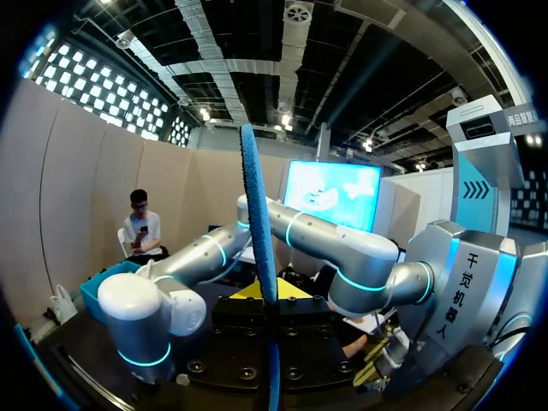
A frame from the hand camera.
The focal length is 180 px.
(1) Depth reading at the point at (207, 155)?
Solution: Approx. 8.3 feet
(2) Not the pixel distance, the real one: how far is the point at (169, 241) from the point at (253, 110)?
Solution: Approx. 17.6 feet
(3) Give me the direct distance from the point at (248, 276) to the point at (177, 205).
Solution: Approx. 5.2 feet
(4) For the point at (253, 110) and the point at (177, 205), which is farther from the camera?
Solution: The point at (253, 110)
(5) Tell me the distance from the camera to the point at (169, 241).
Solution: Approx. 8.1 feet
(6) How far does the camera sit from the point at (394, 232)?
Solution: Approx. 7.0 feet
